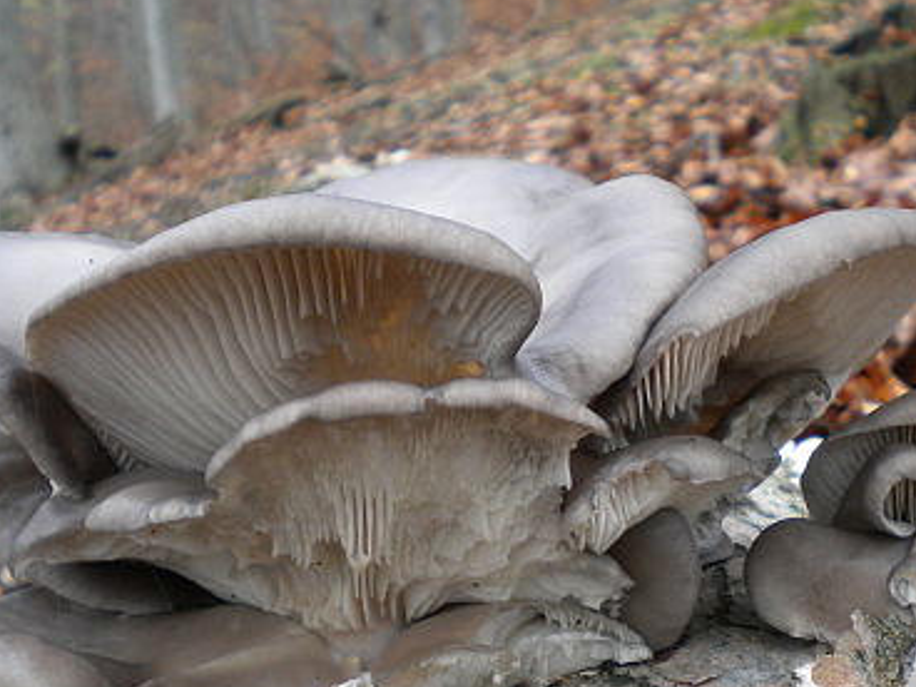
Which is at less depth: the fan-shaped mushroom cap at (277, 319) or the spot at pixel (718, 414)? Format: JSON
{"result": "fan-shaped mushroom cap at (277, 319)"}
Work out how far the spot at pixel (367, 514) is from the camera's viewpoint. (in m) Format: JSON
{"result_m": 0.276}
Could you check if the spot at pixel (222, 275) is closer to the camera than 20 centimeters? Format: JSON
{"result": false}
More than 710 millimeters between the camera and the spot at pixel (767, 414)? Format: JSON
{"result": false}
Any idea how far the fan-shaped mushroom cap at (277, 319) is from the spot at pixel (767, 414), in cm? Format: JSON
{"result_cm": 11.6}
